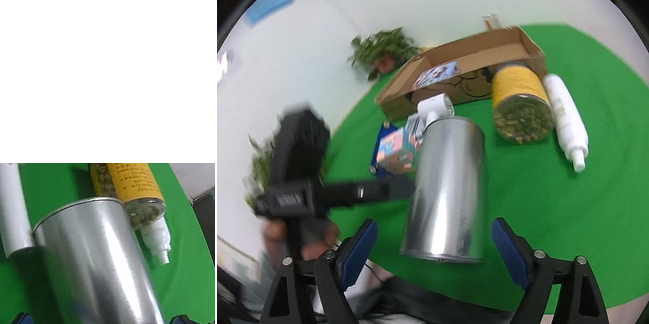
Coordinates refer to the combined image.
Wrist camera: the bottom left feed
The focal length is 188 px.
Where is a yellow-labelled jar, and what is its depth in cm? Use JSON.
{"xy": [127, 178], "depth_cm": 21.3}
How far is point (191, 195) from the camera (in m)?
1.897
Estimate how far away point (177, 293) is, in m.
0.334
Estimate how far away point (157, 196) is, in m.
0.214
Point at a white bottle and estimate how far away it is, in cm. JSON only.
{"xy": [157, 240], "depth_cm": 27.4}
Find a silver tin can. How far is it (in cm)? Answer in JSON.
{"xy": [106, 303], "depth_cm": 12.6}
